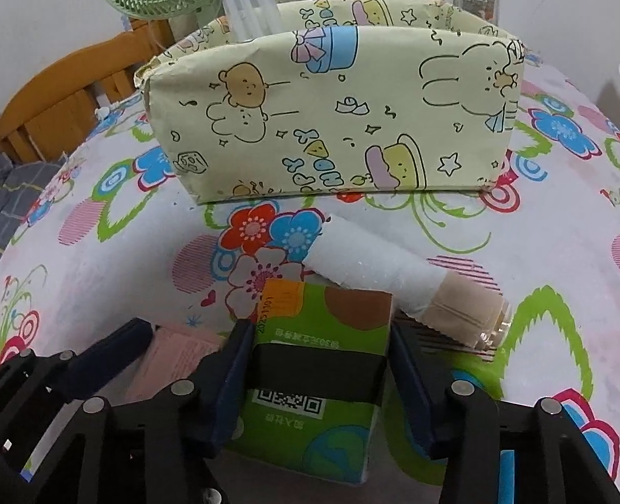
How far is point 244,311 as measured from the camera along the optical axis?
14.7 centimetres

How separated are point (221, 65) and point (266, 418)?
5.55 inches

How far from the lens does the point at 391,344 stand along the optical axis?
0.10 m

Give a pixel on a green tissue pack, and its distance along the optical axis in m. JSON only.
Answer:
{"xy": [325, 433], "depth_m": 0.087}

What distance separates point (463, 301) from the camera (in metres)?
0.11

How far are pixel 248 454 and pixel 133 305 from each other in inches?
4.44

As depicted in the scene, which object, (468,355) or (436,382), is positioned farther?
(468,355)

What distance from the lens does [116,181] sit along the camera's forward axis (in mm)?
246

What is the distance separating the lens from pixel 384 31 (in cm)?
10.2

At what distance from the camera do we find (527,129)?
0.21m

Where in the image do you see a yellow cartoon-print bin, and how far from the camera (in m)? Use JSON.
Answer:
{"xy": [335, 115], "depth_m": 0.137}

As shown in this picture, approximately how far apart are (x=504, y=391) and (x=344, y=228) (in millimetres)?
103

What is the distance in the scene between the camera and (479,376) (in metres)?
0.11

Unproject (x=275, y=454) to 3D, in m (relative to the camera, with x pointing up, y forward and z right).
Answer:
(-0.067, 0.088, -0.012)

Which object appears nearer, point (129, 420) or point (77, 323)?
point (129, 420)

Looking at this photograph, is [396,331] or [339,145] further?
[339,145]

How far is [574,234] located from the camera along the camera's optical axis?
14.0cm

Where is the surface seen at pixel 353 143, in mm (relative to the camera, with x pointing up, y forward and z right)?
(55, 149, 22)

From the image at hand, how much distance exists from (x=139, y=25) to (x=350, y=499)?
2.489 feet
